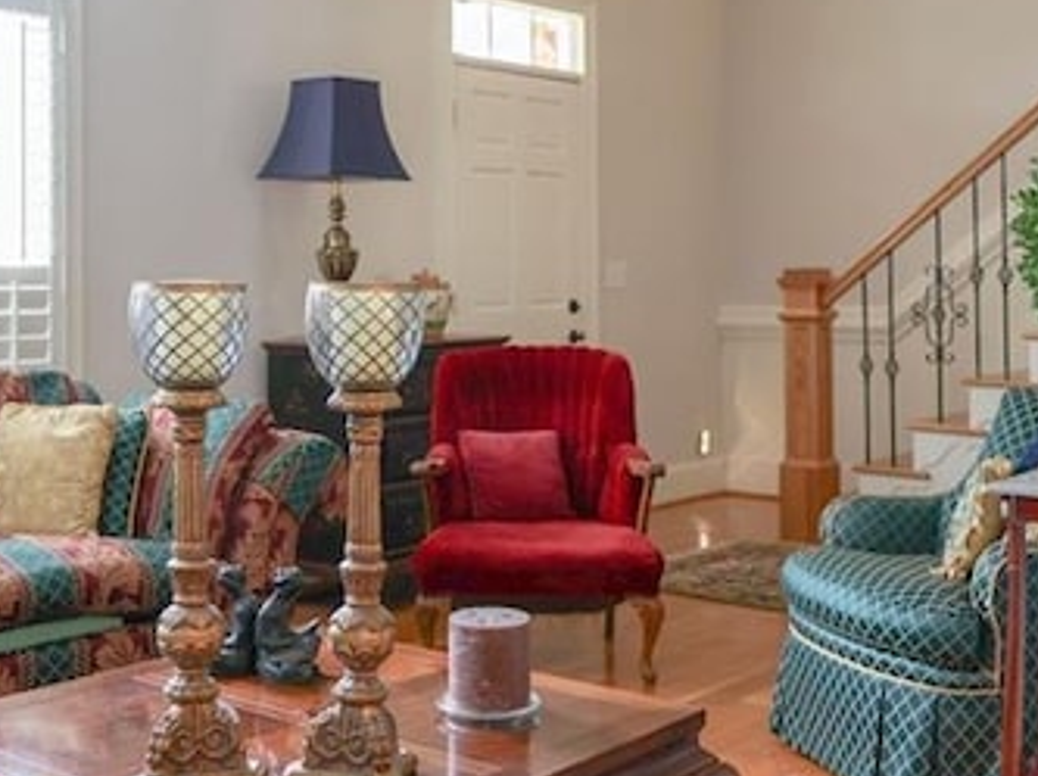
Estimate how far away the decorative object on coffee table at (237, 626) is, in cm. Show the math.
Edge pixels: (238, 565), (235, 677)
Actual span ≈ 21.4 cm
Span in pixels = √((238 − 235)² + (677 − 565)²) = 112 px
Focal length ≈ 1530 px
Distance from the camera = focal length × actual span ÷ span in pixels = 1530 × 21.4 ÷ 112 = 292.3 cm
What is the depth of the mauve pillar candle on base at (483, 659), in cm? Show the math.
Edge pixels: (489, 606), (489, 726)
Actual span ≈ 20.6 cm
Span in pixels = 726 − 606 = 120 px
Distance from the camera = focal length × actual span ÷ span in pixels = 1530 × 20.6 ÷ 120 = 262.7 cm
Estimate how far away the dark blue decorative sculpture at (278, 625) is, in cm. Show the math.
Edge pixels: (287, 567), (286, 684)
Actual span ≈ 21.9 cm
Span in pixels = √((287 − 286)² + (684 − 567)²) = 117 px
Distance from the camera = focal length × actual span ÷ span in pixels = 1530 × 21.9 ÷ 117 = 286.4 cm
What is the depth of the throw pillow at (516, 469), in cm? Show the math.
Edge pixels: (462, 475), (567, 475)
Actual span ≈ 31.4 cm
Span in pixels = 567 − 462 = 105 px
Distance from the camera = focal length × actual span ÷ span in pixels = 1530 × 31.4 ÷ 105 = 457.5 cm
